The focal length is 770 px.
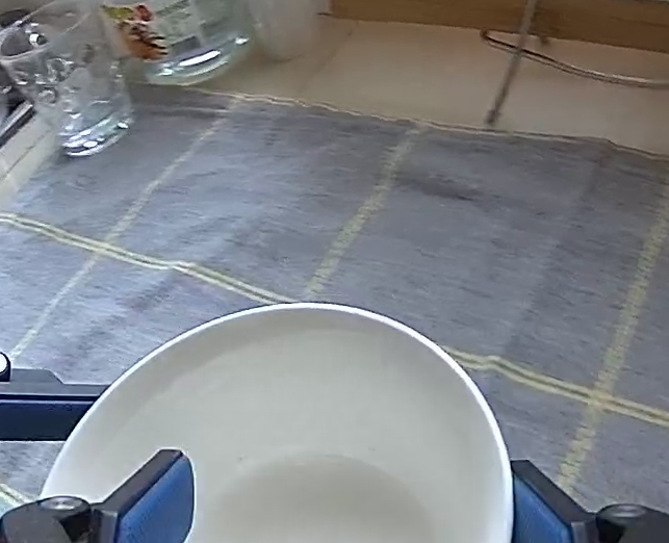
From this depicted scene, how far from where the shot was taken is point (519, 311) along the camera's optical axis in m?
0.353

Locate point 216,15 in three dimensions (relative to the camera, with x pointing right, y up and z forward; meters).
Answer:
(-0.088, 0.192, 0.555)

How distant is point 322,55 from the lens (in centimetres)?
55.8

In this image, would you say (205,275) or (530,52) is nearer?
(205,275)

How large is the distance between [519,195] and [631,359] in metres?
0.118

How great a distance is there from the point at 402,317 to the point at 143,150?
0.832 ft

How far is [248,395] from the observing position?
0.550 ft

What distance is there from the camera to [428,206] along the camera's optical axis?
0.415m

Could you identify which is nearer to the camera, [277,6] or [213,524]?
[213,524]

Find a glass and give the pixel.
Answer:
(60, 79)

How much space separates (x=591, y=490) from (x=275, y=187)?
0.255 metres

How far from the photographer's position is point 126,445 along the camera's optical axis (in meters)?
0.161

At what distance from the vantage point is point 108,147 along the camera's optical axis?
544 millimetres

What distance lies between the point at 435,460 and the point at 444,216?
269 mm

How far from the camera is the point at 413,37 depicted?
0.545m

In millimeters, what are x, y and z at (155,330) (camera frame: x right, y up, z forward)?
(-95, -31, 401)

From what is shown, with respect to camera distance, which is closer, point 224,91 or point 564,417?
point 564,417

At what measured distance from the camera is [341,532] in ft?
0.515
